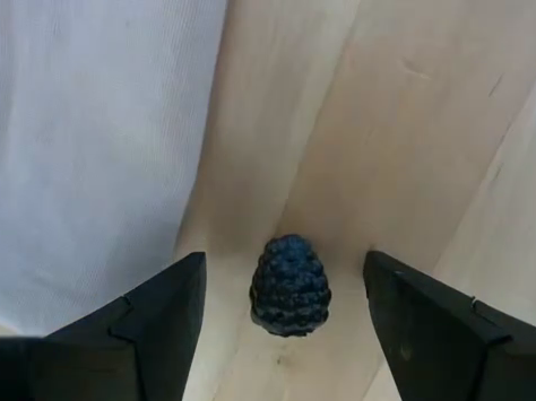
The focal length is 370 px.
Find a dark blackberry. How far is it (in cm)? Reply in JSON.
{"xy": [288, 286], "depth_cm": 9.5}
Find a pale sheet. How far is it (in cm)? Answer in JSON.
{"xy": [50, 136], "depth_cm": 9.3}
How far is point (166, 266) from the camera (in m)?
0.100
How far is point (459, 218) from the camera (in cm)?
9.7
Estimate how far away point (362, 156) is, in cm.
9.5
